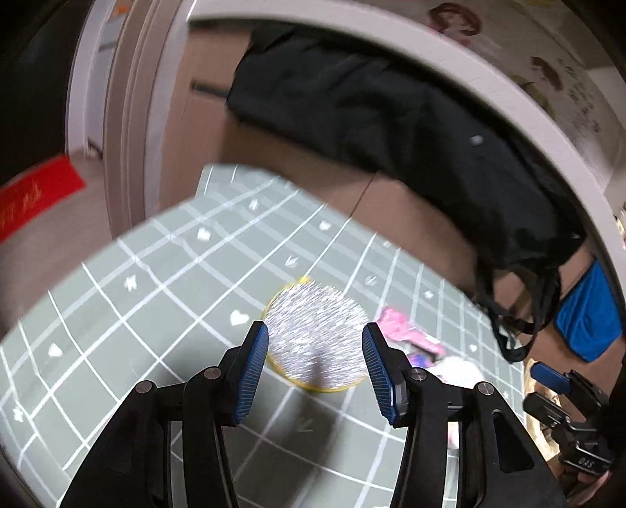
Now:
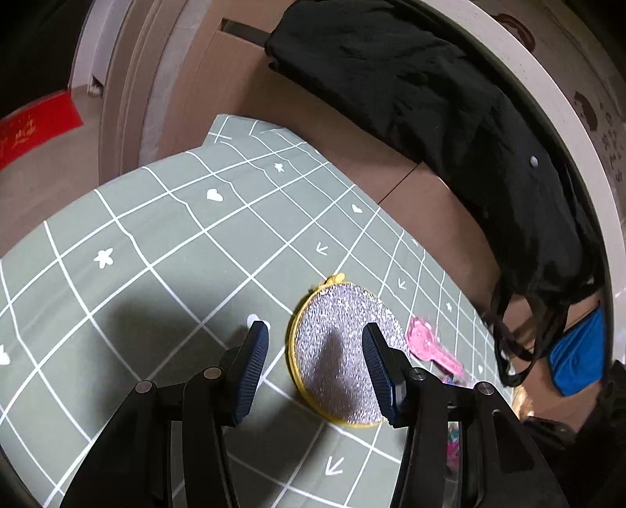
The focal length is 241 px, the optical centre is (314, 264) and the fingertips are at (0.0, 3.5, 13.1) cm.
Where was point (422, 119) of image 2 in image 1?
[366, 134]
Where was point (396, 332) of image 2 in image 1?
[363, 320]
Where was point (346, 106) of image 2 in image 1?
[302, 139]
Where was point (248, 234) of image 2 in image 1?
[232, 256]
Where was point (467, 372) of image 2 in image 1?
[454, 350]
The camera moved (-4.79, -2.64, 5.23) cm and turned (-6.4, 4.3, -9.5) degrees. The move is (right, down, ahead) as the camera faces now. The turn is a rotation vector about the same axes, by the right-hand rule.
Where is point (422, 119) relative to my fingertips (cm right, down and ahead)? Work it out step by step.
Match in image 1: (366, 134)
Lens distortion: too large to triangulate
Depth by eye ≈ 23.2 cm
Right of the camera ≈ 13.2 cm
Down from the camera ≈ -17.6 cm
Offset = (right, down, depth) − fingertips = (13.2, -17.6, 23.2) − (0.0, 3.5, 13.1) = (13.2, -21.1, 10.1) cm
Is that point where the fingertips would close? no
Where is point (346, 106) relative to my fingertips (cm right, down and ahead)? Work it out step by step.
Match in image 1: (302, 139)
Lens distortion: too large to triangulate
Depth by eye ≈ 25.0 cm
Right of the camera ≈ 4.0 cm
Down from the camera ≈ -19.6 cm
Offset = (right, down, depth) − fingertips = (4.0, -19.6, 25.0) − (0.0, 3.5, 13.1) = (4.0, -23.1, 11.9) cm
Is that point where the fingertips would close? no
